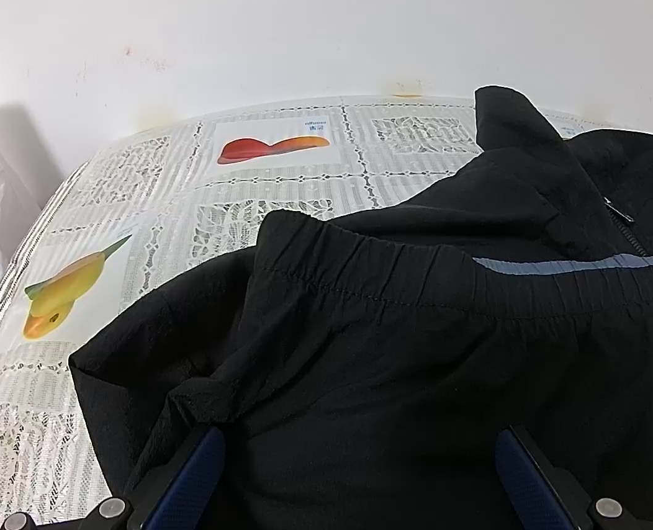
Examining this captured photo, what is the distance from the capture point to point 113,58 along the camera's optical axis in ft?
0.933

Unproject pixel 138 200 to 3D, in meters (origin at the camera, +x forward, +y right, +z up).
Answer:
(0.242, -0.131, 0.049)

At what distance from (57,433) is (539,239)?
235mm

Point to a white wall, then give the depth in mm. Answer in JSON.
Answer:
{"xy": [303, 6], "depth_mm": 282}

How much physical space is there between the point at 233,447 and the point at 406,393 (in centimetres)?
5.7

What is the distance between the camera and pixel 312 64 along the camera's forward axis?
320 millimetres

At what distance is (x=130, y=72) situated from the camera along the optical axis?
0.298 metres

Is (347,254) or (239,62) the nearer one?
(347,254)

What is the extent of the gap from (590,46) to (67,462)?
0.534m

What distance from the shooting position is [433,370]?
0.112m

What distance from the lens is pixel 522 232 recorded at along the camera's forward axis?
0.524ft

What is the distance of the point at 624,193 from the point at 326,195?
0.206m

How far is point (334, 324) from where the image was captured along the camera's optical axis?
118 mm

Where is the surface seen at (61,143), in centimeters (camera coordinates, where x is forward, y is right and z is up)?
(32.9, -29.0, 14.3)

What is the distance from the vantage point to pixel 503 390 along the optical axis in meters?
0.110

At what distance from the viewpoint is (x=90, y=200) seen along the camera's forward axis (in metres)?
0.255

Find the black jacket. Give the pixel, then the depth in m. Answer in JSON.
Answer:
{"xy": [428, 390], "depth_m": 0.110}

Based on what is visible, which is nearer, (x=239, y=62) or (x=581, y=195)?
(x=581, y=195)

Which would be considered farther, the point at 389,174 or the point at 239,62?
the point at 239,62
